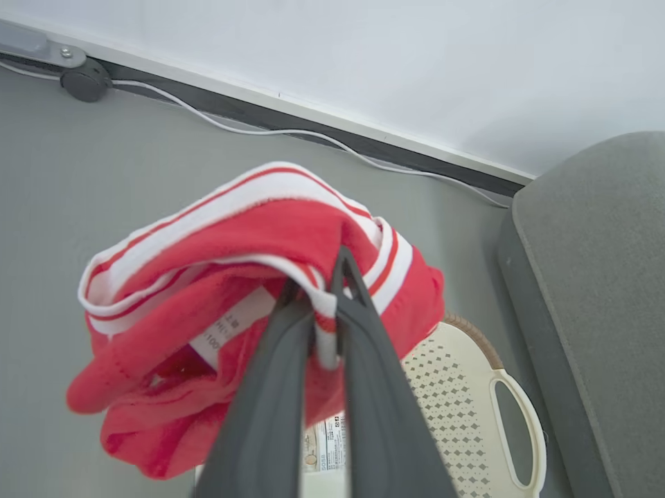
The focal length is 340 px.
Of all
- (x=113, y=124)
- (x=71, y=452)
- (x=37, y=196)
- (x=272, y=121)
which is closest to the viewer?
(x=71, y=452)

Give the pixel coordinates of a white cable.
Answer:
(284,131)

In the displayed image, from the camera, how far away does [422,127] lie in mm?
562

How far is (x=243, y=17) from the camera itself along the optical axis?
0.385m

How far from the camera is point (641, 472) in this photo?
1.108ft

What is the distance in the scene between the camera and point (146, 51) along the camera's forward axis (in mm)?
407

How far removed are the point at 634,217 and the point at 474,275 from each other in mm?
228

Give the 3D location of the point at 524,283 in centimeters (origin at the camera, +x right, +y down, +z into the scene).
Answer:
(27.4, 4.9, 49.9)

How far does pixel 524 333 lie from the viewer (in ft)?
1.682

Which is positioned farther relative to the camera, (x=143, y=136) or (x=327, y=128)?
(x=327, y=128)

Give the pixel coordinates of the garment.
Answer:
[215,304]

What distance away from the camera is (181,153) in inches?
17.20

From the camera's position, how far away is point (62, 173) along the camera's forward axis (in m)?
0.359

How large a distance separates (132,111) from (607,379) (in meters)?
0.660

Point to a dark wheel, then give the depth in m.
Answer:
[85,79], 0.387 m

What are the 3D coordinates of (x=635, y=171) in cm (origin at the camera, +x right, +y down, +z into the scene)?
(34.8, -8.9, 39.4)

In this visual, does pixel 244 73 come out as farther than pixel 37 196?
Yes

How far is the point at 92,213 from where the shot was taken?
1.164 feet

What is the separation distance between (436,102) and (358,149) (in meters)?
0.139

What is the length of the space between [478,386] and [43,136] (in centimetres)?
55.3
